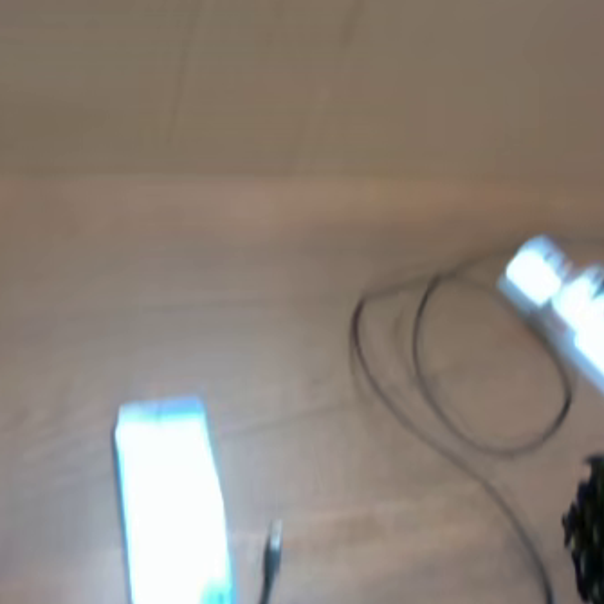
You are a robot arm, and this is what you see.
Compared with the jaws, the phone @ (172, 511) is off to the left.
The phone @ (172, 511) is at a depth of 45 cm.
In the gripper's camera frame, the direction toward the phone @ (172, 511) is down.
